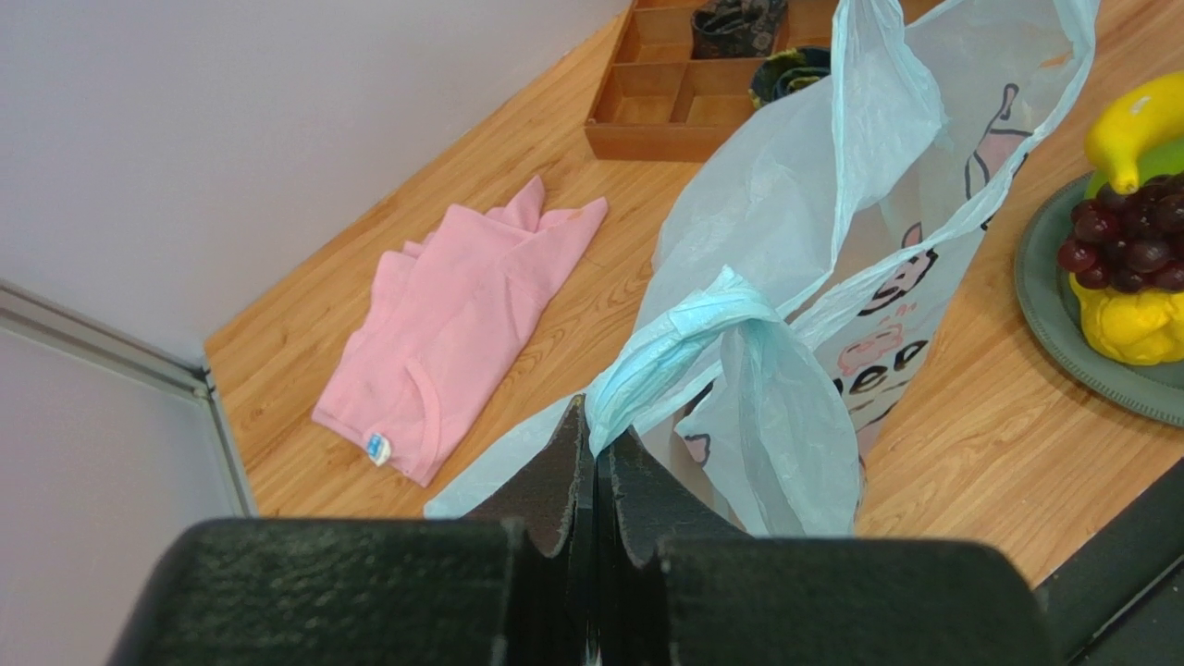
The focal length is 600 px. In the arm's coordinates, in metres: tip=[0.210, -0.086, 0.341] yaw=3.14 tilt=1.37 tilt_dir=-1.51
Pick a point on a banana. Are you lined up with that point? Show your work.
Banana: at (1140, 121)
Going straight down, the gripper lands at: (744, 574)
Offset right in the image ≈ 0.264 m
Offset up in the image ≈ 0.219 m
Image right, in the arm's axes = (cos(yaw), sin(yaw)) = (cos(3.14), sin(3.14)) = (-1.000, 0.002)
Image up, in the arm's axes = (-sin(yaw), cos(yaw)) = (-0.002, -1.000)
Move = offset right × image right + offset up × image up = 0.264 × (-1.000, 0.002) + 0.219 × (-0.002, -1.000) = (-0.264, -0.218) m
New position = tip + move = (0.210, -0.086) + (-0.264, -0.218) = (-0.054, -0.304) m
Distance to move = √((-0.264)² + (-0.218)²) = 0.342 m
Lined up (within 0.02 m)? 0.342 ≥ 0.02, so no
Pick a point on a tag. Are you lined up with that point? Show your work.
Tag: at (380, 445)
Going straight down, the gripper lands at: (744, 574)
Offset right in the image ≈ -0.309 m
Offset up in the image ≈ 0.116 m
Image right, in the arm's axes = (cos(yaw), sin(yaw)) = (cos(3.14), sin(3.14)) = (-1.000, 0.002)
Image up, in the arm's axes = (-sin(yaw), cos(yaw)) = (-0.002, -1.000)
Move = offset right × image right + offset up × image up = -0.309 × (-1.000, 0.002) + 0.116 × (-0.002, -1.000) = (0.309, -0.117) m
New position = tip + move = (0.210, -0.086) + (0.309, -0.117) = (0.519, -0.203) m
Distance to move = √(0.309² + (-0.117)²) = 0.330 m
Lined up (within 0.02 m)? 0.330 ≥ 0.02, so no
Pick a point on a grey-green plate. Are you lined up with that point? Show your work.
Grey-green plate: at (1144, 389)
Going straight down, the gripper lands at: (744, 574)
Offset right in the image ≈ 0.272 m
Offset up in the image ≈ 0.102 m
Image right, in the arm's axes = (cos(yaw), sin(yaw)) = (cos(3.14), sin(3.14)) = (-1.000, 0.002)
Image up, in the arm's axes = (-sin(yaw), cos(yaw)) = (-0.002, -1.000)
Move = offset right × image right + offset up × image up = 0.272 × (-1.000, 0.002) + 0.102 × (-0.002, -1.000) = (-0.272, -0.101) m
New position = tip + move = (0.210, -0.086) + (-0.272, -0.101) = (-0.062, -0.187) m
Distance to move = √((-0.272)² + (-0.101)²) = 0.290 m
Lined up (within 0.02 m)? 0.290 ≥ 0.02, so no
